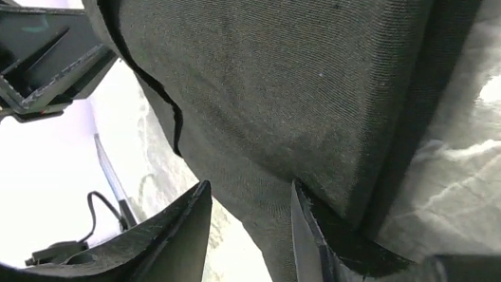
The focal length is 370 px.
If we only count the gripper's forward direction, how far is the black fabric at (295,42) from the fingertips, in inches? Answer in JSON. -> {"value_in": 0.6}
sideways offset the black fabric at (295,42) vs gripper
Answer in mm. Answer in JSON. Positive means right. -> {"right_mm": 15}
